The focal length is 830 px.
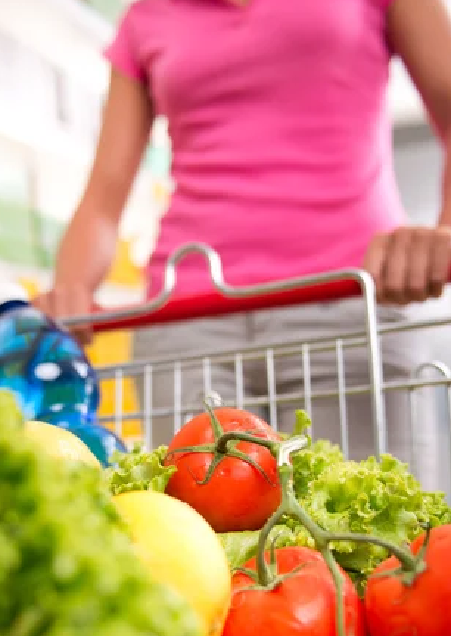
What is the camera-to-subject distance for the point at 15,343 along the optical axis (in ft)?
2.86

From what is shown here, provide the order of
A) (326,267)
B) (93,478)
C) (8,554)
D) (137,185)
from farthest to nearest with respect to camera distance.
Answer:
1. (137,185)
2. (326,267)
3. (93,478)
4. (8,554)

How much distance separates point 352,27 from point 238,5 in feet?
0.56

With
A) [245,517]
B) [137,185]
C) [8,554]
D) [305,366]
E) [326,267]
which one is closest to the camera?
[8,554]

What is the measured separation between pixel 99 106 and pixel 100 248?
1.82m

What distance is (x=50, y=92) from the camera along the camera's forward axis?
106 inches

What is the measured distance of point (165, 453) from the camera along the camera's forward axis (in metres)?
0.52

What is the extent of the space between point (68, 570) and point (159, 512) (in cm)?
17

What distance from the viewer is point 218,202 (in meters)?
1.18

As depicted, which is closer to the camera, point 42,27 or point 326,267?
point 326,267

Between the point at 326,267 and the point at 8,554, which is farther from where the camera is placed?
the point at 326,267

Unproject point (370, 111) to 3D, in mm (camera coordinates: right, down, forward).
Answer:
(199, -282, 1170)

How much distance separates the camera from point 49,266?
8.15 feet

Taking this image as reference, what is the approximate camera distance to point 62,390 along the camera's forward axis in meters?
0.87

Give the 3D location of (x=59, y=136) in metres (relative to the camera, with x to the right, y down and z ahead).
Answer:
(-0.52, -0.57, 2.65)

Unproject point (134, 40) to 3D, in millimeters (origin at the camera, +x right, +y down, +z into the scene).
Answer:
(-137, -418, 1281)

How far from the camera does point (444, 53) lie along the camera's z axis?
43.4 inches

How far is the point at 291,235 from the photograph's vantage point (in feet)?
3.67

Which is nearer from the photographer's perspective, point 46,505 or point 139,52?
point 46,505

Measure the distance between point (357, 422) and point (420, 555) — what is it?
550 millimetres

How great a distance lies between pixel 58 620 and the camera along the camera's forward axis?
0.72ft

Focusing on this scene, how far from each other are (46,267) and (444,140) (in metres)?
1.56

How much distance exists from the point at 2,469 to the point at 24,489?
0.01 m
